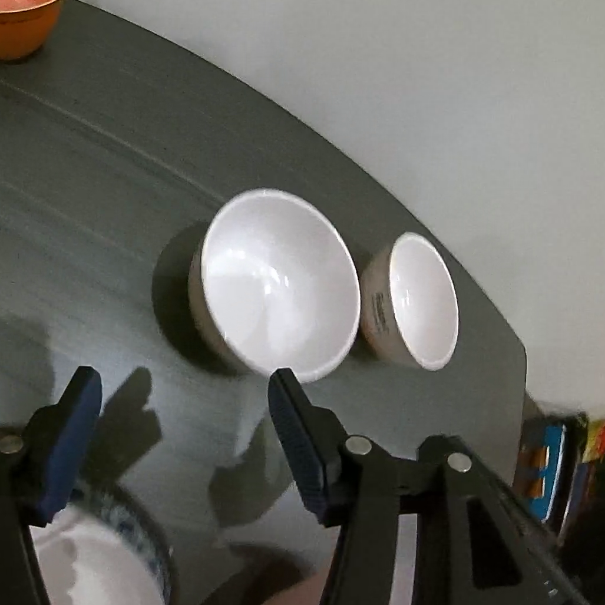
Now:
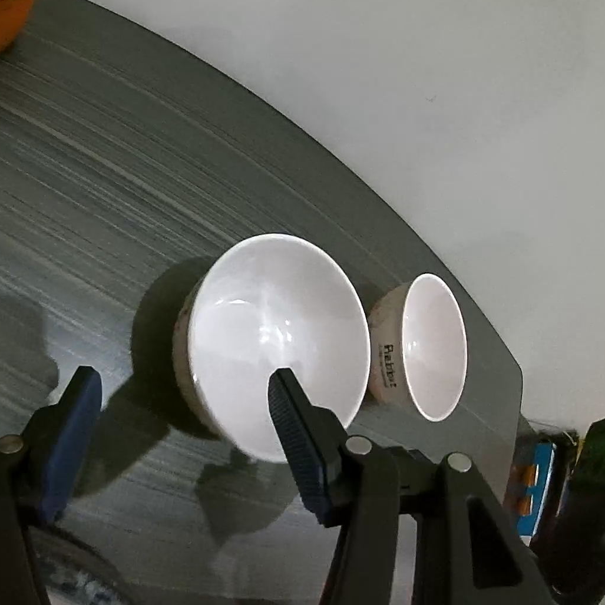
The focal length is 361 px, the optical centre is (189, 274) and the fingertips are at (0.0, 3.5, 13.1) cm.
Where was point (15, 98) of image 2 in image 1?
[44, 92]
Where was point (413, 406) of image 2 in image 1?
[405, 350]
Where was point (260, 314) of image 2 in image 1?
[261, 267]
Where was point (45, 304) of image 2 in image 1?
[75, 265]
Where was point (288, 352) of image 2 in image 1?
[289, 302]
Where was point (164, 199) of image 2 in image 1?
[174, 173]
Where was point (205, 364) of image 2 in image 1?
[216, 314]
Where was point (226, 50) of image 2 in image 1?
[226, 50]
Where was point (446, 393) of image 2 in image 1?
[439, 341]
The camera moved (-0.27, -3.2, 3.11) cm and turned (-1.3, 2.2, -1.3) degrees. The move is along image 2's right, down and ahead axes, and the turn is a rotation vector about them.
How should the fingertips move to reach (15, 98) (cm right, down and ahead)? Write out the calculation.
Match in image 1: (44, 92)
Lens distortion: too large to triangulate
Estimated depth: about 19.3 cm
Right of the camera: about -11.2 cm
Down from the camera: about -11.4 cm
From the fingertips = (right, down, depth) - fingertips = (-11.2, -11.4, 19.3) - (0.0, 3.5, 13.1) = (-11.2, -14.9, 6.2) cm
Would the fingertips close on that exact spot? no
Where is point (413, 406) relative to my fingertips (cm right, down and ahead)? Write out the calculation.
Match in image 1: (405, 350)
Lens distortion: too large to triangulate
Estimated depth: about 18.5 cm
Right of the camera: about 14.1 cm
Down from the camera: about 8.3 cm
From the fingertips = (right, down, depth) - fingertips = (14.1, 8.3, 18.5) - (0.0, 3.5, 13.1) = (14.1, 4.8, 5.4) cm
Would the fingertips close on that exact spot? no
